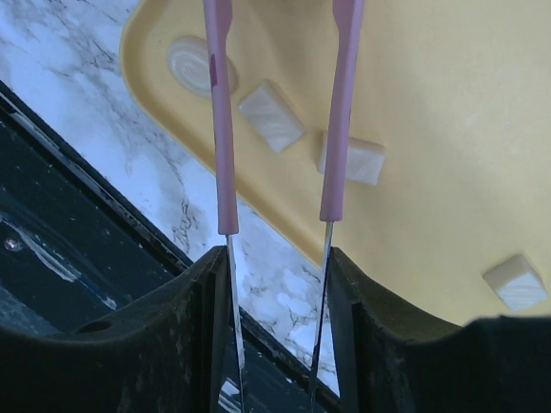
Q: During a left-to-right gripper sweep in the camera's view, is the block seen at x=514, y=279 reached after or before the gripper's present spot?
A: after
Q: Does the yellow tray seen at x=474, y=91 come after or before the image centre in a left-to-right scan?
A: after
